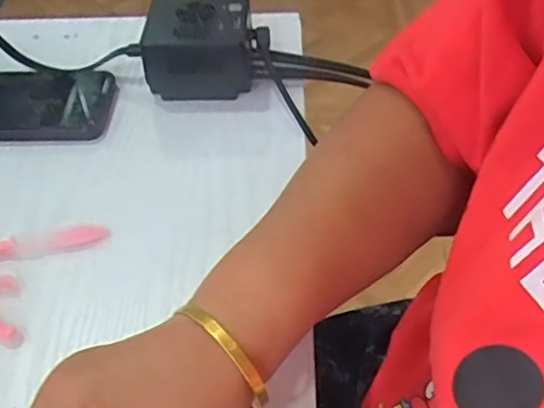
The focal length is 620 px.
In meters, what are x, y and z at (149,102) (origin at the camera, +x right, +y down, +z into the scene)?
(-0.094, -0.078, 0.483)

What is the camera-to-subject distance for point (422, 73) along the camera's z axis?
31.8cm

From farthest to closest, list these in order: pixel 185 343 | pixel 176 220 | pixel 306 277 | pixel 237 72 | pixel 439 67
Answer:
pixel 237 72, pixel 176 220, pixel 439 67, pixel 306 277, pixel 185 343

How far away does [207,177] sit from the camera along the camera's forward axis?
1.364ft

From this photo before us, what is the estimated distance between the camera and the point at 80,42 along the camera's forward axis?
56.2 centimetres

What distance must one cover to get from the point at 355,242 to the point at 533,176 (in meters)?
0.084

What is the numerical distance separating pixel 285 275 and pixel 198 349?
5.0 cm

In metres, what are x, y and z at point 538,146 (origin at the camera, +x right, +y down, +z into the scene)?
(0.107, -0.023, 0.252)

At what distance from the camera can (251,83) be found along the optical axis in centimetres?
49.6

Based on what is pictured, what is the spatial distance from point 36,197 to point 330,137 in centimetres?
20.0

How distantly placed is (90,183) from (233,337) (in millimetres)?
216

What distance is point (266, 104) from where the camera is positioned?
1.583ft

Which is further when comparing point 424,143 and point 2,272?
point 2,272

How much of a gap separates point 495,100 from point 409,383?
0.189 metres

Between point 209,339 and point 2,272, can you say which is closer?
point 209,339

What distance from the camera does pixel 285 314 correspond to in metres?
0.258

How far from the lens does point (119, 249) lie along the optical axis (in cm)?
37.9

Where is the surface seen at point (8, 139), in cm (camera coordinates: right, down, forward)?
(-18.8, -4.6, 44.7)

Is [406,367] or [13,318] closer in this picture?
[13,318]

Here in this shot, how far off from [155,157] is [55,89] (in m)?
0.106

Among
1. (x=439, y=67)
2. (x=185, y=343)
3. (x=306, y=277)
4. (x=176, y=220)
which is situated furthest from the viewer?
(x=176, y=220)

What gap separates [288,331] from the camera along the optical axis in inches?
10.20

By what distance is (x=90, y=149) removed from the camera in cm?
44.4
